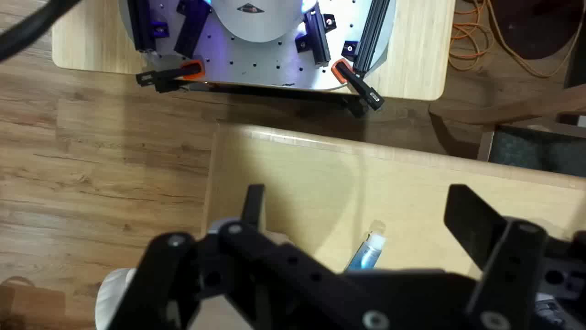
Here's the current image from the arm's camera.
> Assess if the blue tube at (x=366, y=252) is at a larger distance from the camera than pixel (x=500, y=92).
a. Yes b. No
b. No
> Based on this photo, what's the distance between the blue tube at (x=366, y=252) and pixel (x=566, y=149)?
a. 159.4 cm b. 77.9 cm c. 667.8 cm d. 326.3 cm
b. 77.9 cm
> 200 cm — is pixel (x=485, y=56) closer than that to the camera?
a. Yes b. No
a. Yes
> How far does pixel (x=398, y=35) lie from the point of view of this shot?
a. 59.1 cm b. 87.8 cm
a. 59.1 cm
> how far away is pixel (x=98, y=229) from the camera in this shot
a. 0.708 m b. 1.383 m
b. 1.383 m
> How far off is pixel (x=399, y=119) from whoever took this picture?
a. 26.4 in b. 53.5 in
b. 53.5 in
